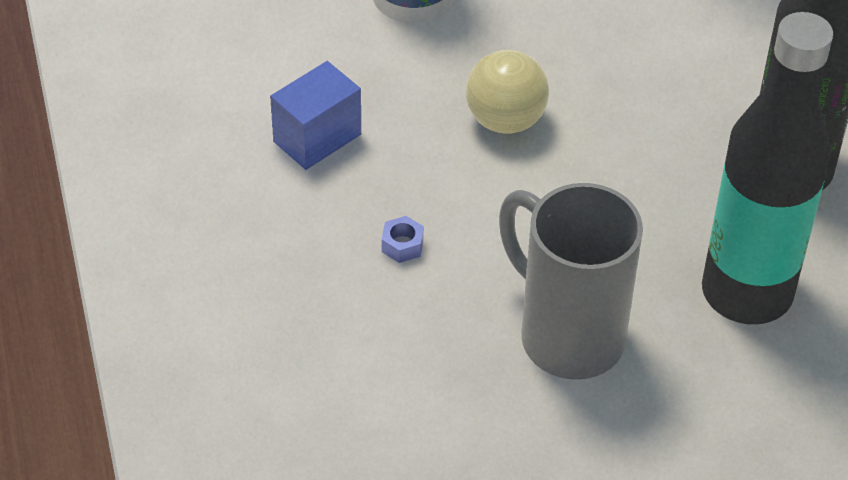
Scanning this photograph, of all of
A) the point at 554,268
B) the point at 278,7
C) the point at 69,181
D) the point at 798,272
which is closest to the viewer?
the point at 554,268

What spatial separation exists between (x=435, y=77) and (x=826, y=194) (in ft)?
0.928

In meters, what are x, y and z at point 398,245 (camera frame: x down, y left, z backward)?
(0.004, 0.016, -1.279)

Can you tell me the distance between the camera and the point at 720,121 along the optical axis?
1.371 m

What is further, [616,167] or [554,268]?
[616,167]

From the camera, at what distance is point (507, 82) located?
1.319 m

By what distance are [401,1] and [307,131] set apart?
0.510 ft

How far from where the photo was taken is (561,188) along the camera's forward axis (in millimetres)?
1184

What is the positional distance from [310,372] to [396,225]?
12.2 centimetres

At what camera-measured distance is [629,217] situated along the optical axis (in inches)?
46.51

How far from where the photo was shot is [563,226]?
121.1cm

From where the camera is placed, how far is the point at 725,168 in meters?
1.187

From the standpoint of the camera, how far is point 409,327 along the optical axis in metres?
1.254

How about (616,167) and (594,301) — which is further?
(616,167)

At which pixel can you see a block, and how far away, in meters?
(316, 114), 1.308 meters

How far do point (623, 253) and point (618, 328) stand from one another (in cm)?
4.6

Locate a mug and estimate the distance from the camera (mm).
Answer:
(570,295), 1167 mm

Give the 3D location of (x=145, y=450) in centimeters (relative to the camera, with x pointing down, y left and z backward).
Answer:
(12.7, 16.8, -119.3)

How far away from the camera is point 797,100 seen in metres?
1.121
